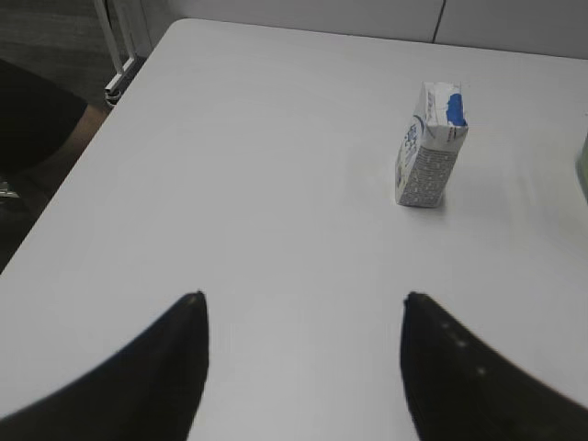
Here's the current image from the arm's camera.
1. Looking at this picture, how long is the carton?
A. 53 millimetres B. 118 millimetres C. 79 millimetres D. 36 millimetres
B
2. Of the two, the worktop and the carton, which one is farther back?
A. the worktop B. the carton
A
